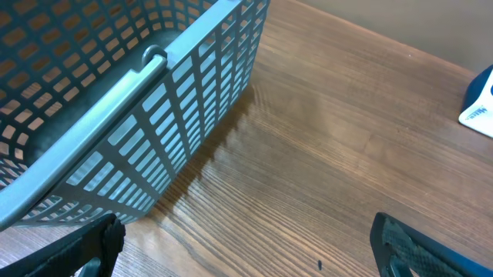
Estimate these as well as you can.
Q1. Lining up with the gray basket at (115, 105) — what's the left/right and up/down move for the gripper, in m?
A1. Left: 0.077 m, up: 0.026 m.

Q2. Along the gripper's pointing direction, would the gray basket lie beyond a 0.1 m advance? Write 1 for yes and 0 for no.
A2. 0

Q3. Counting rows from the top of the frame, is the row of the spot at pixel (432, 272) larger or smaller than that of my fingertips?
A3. Larger.

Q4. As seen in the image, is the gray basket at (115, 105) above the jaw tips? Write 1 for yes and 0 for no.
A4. 1.

